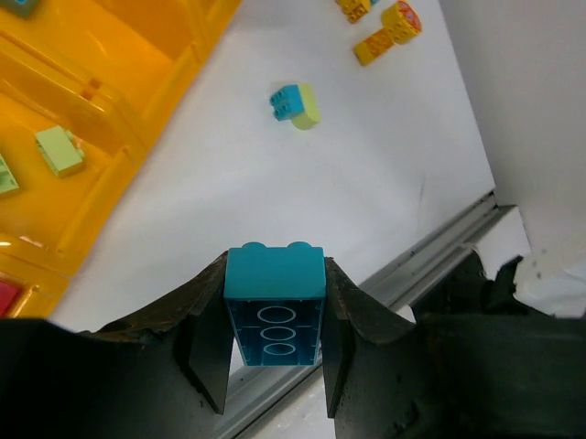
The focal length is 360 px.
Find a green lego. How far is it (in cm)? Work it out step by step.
Pixel: (64, 157)
Endpoints: (45, 159), (73, 143)
Size in the image = √((73 - 45)² + (159 - 143)²) = 32 px
Physical size ≈ 2.3 cm
Depth = focal length · physical size / size in the image = 360 · 2.3 / 32 = 25.9 cm
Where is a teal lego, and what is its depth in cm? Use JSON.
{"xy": [276, 283], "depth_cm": 11.3}
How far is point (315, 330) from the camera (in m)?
0.135
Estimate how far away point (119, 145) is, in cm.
29.1
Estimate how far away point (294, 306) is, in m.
0.122
